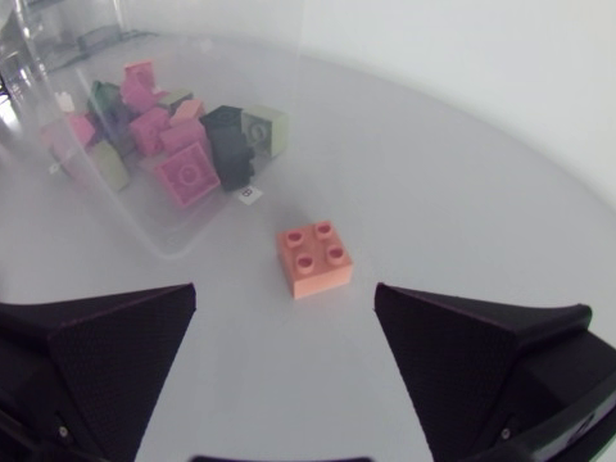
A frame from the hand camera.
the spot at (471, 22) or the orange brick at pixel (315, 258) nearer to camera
The orange brick at pixel (315, 258)
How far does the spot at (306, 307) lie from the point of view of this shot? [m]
0.150 meters
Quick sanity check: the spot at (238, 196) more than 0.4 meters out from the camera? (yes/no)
No
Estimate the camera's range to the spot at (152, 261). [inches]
6.4 inches
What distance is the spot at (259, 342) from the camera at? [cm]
13.6 centimeters
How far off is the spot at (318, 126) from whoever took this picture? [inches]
10.2 inches
